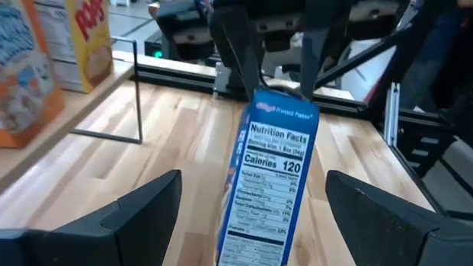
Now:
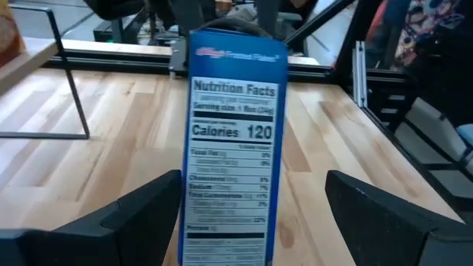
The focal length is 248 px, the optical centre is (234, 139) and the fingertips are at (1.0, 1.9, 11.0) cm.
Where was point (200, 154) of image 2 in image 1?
[247, 175]
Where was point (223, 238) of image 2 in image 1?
[253, 239]
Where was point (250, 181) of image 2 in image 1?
[279, 201]
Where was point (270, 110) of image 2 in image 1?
[301, 152]
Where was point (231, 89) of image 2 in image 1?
[276, 134]
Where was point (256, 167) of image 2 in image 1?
[285, 191]
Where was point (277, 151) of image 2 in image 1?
[302, 182]
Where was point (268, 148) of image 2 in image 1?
[296, 179]
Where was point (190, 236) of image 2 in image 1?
[230, 233]
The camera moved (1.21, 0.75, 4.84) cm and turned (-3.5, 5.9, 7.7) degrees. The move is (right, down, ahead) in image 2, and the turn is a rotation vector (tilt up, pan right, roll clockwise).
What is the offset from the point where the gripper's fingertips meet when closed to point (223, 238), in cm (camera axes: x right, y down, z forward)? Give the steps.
Match in image 1: (253, 239)
Lens distortion: small
With the camera's turn undone = (253, 239) rotated by (3.5, -5.9, -7.7) degrees = (239, 220)
Shift in y = 220 - 238 = -18 px
Pixels from centre = 220 - 139 = 81 px
Depth = (focal length * move down - pixels from centre * move ahead) / shift = (248 * 0.75 - 81 * 4.84) / (-18) = (186 - 392.04) / (-18) = -206.04 / (-18) = 11.4 cm
Right of the camera = (x - centre x) * depth / focal length = (223 - 234) * 11.4 / 248 = -0.5 cm
Down from the camera = (y - centre y) * depth / focal length = (238 - 139) * 11.4 / 248 = 4.6 cm
From the fingertips = (right, down, depth) - fingertips = (-0.5, 4.6, 11.4) - (1.0, 1.9, 11.0) = (-1.5, 2.7, 0.4) cm
Is that point where the fingertips would close? no
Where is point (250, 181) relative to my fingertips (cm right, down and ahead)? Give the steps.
Match in image 1: (279, 201)
Lens distortion: small
With the camera's turn undone = (279, 201) rotated by (3.5, -5.9, -7.7) degrees = (259, 180)
Shift in x = 259 - 250 = 9 px, too small to triangulate
Depth by eye ~ 10.7 cm
Right of the camera = (x - centre x) * depth / focal length = (250 - 234) * 10.7 / 248 = 0.7 cm
Down from the camera = (y - centre y) * depth / focal length = (181 - 139) * 10.7 / 248 = 1.8 cm
From the fingertips = (right, down, depth) - fingertips = (0.7, 1.8, 10.7) - (1.0, 1.9, 11.0) = (-0.3, -0.1, -0.3) cm
Is that point where the fingertips would close? yes
